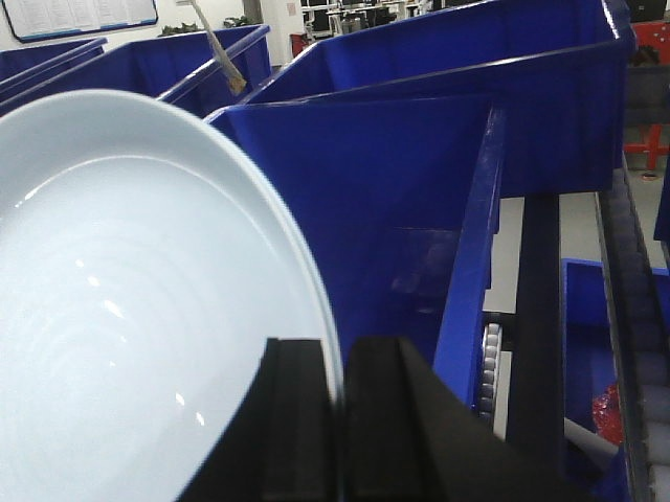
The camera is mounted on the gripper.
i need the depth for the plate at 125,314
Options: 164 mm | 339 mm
164 mm

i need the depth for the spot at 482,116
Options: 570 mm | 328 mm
570 mm

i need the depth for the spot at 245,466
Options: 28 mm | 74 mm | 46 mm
74 mm

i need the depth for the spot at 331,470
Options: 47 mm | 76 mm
76 mm

